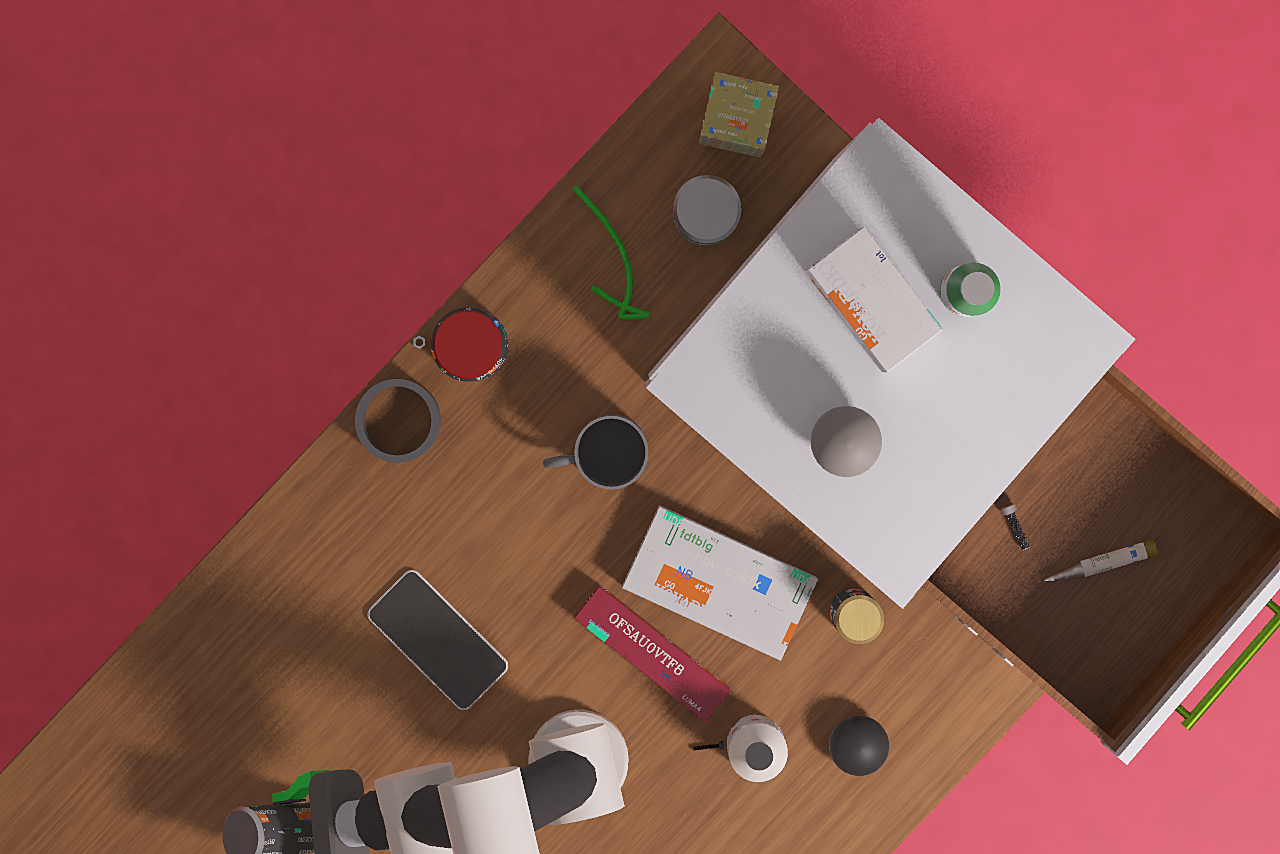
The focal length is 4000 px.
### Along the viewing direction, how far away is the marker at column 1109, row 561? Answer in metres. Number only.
3.91

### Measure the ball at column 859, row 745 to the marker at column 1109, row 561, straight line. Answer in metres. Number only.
0.57

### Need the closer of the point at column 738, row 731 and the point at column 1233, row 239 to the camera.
point at column 738, row 731

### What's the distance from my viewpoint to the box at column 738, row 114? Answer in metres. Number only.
4.27

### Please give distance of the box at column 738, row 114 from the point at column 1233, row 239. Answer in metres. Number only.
1.03

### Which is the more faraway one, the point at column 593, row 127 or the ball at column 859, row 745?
point at column 593, row 127

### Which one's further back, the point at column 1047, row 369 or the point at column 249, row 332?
point at column 249, row 332

